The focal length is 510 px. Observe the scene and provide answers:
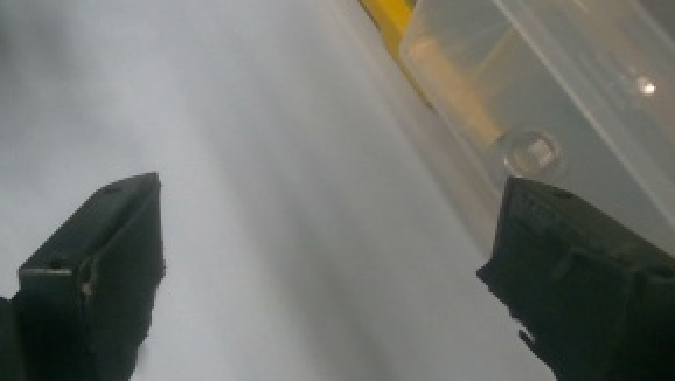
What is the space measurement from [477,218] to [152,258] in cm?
23.6

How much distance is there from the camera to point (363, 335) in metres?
0.265

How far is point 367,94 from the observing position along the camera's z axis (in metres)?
0.313

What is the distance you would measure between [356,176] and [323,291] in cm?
6.8

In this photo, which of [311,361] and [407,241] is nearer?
[311,361]

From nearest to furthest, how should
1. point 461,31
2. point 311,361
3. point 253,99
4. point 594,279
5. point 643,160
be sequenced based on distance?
1. point 594,279
2. point 643,160
3. point 311,361
4. point 461,31
5. point 253,99

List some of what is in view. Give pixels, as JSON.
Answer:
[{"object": "clear drawer", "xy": [603, 66]}]

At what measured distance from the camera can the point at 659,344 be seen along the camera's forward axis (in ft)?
0.245

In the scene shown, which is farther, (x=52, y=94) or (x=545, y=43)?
(x=52, y=94)

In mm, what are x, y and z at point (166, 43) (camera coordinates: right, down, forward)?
(-105, -91, 302)

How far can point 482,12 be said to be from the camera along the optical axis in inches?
9.95

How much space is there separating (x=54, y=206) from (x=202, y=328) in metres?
0.103

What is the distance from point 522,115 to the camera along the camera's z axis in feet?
0.877

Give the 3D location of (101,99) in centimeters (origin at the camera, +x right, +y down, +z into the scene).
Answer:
(-13.8, -5.4, 28.3)

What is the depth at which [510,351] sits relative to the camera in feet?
0.904

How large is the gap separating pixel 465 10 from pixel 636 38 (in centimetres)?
8.8

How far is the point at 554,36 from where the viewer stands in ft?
0.713

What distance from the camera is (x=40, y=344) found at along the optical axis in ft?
0.215
